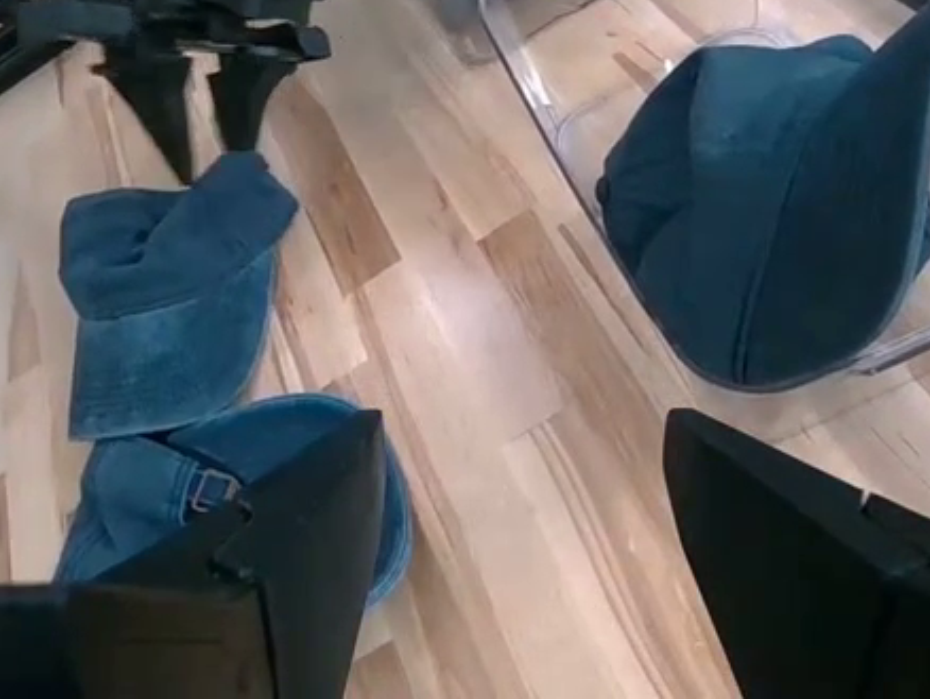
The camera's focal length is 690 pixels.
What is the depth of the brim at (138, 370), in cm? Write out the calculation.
Real size ≈ 12.0 cm
Edge pixels: (70, 395), (266, 324)
Apparent size = sqrt((266 - 70)^2 + (395 - 324)^2) = 208 px
Depth = focal length * real size / apparent size = 690 * 12.0 / 208 = 39.8 cm
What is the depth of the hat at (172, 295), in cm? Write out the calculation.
Real size ≈ 12.3 cm
Edge pixels: (72, 302), (270, 289)
Apparent size = sqrt((270 - 72)^2 + (302 - 289)^2) = 198 px
Depth = focal length * real size / apparent size = 690 * 12.3 / 198 = 42.9 cm
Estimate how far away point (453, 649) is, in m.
0.314
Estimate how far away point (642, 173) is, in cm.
33.3
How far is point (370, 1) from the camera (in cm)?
54.3
